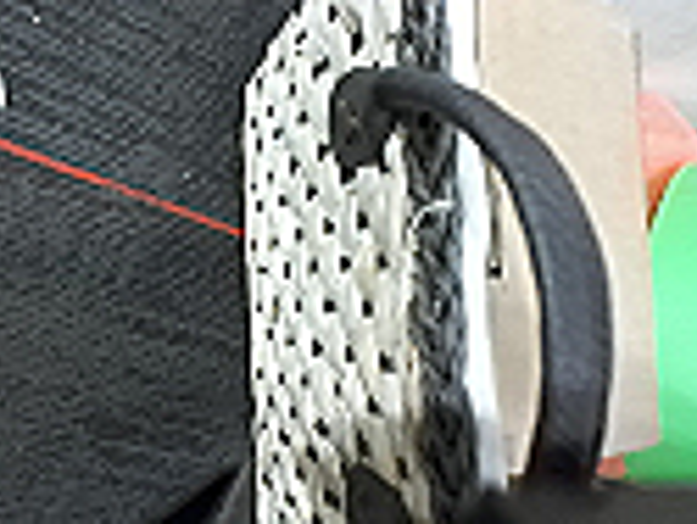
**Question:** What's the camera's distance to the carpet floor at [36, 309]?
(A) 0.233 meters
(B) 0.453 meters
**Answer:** (A) 0.233 meters

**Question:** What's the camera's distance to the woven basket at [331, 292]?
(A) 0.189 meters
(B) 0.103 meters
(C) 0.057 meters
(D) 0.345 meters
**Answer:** (A) 0.189 meters

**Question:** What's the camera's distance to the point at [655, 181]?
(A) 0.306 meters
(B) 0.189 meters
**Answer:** (A) 0.306 meters

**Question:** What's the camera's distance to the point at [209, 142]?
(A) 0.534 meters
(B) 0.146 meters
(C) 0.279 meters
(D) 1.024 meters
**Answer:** (C) 0.279 meters

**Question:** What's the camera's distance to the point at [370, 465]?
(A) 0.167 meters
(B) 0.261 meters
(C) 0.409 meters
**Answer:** (A) 0.167 meters

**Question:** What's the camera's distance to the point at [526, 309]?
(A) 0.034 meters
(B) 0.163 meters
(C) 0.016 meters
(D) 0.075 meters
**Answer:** (B) 0.163 meters

